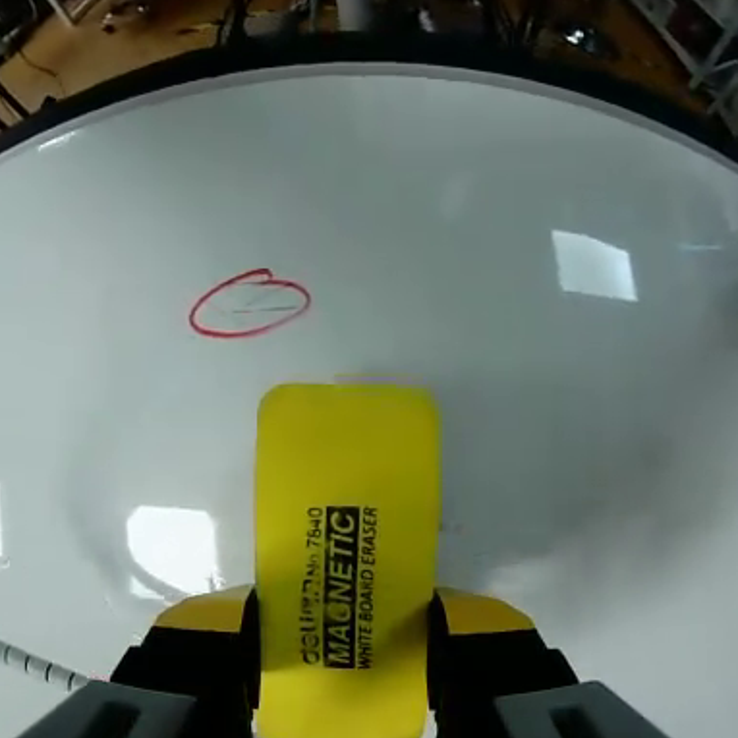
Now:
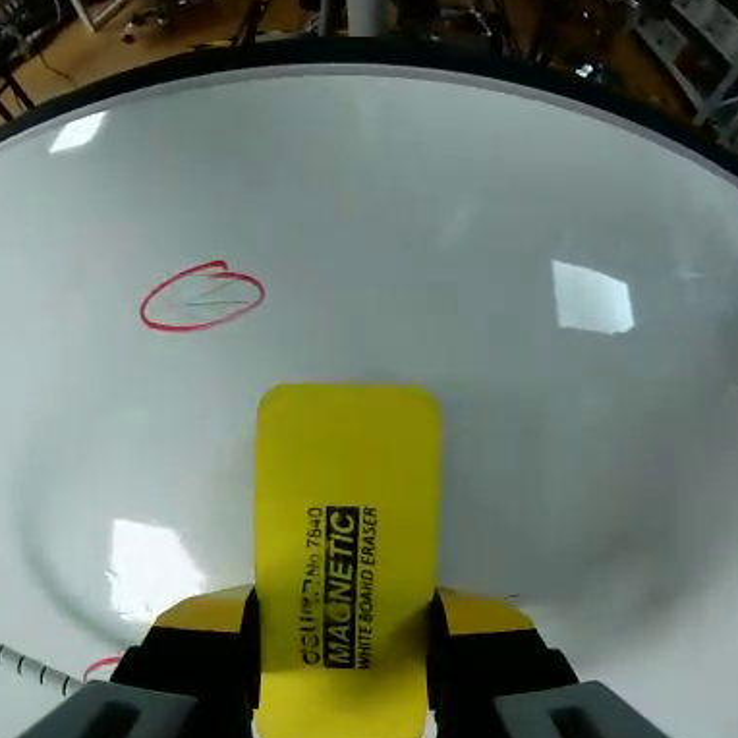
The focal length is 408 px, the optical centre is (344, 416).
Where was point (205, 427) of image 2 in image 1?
hidden
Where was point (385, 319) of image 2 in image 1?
[419, 316]
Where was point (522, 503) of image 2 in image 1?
[545, 469]
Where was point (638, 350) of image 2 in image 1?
[637, 330]
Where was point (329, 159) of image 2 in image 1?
[351, 163]
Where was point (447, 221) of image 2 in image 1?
[466, 220]
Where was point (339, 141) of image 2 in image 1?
[358, 145]
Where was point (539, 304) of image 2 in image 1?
[551, 294]
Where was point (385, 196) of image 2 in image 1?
[408, 199]
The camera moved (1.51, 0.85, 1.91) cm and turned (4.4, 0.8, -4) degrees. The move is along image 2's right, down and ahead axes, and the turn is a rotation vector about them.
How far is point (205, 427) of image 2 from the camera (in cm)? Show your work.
In image 1: hidden, so can't triangulate
Depth ≈ 13.5 cm
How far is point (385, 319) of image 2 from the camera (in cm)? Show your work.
In image 1: (419, 316)
Lens distortion: small
Corrected for the turn = (419, 316) rotated by (-4.4, -0.8, 4) degrees = (418, 354)
Parallax in y = 354 - 319 = 35 px
Pixels from centre = 354 - 416 = -62 px
Depth = (focal length × move down - pixels from centre × move ahead) / parallax = (408 × 0.85 - (-62) × 1.91) / 35 = (346.8 - (-118.42)) / 35 = 465.22 / 35 = 13.3 cm
